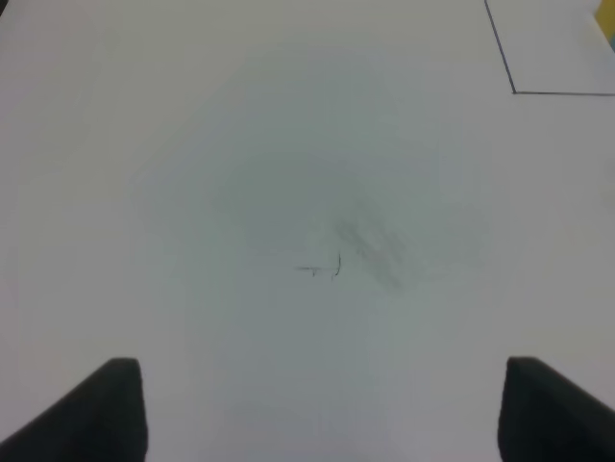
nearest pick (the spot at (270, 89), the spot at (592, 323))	spot at (592, 323)
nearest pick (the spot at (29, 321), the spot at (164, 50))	spot at (29, 321)
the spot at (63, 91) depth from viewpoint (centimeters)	48.5
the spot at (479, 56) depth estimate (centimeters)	52.3
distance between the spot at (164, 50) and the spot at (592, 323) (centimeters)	40.2
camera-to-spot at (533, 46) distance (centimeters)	53.3
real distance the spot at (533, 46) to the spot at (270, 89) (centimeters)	24.3
